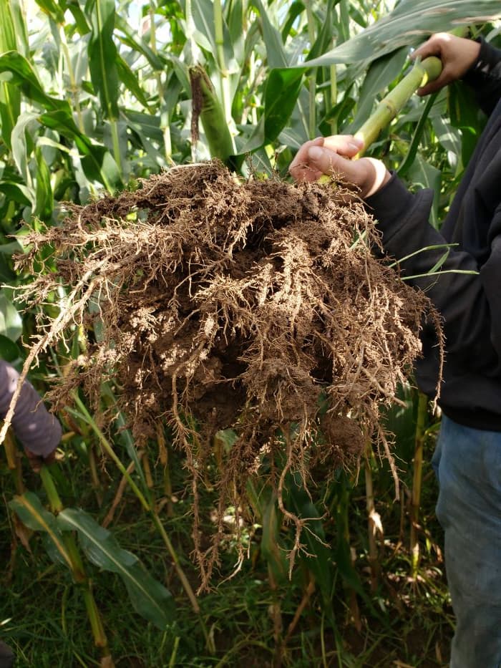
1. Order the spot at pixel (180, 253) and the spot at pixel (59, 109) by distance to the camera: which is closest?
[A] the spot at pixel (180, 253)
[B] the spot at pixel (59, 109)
[A]
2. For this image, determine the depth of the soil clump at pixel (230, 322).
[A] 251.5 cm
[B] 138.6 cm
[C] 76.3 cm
[C]
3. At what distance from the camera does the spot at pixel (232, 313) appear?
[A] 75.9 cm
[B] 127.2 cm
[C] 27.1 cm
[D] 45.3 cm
[A]
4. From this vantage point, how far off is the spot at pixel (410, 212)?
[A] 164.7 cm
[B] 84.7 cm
[B]
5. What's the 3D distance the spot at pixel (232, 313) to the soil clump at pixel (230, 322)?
1.0 cm
